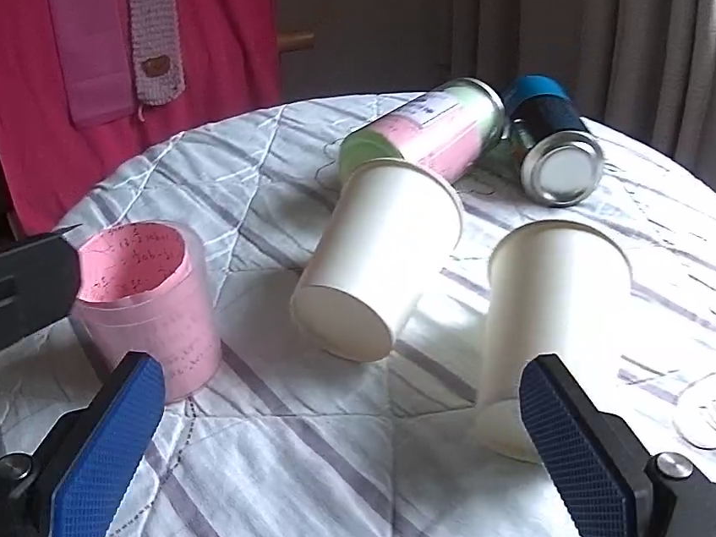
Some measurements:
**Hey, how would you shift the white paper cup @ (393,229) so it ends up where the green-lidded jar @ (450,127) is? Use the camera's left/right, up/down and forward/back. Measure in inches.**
2.0 to the right, 2.7 up and 4.1 forward

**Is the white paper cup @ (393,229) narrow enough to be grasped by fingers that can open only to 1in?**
No

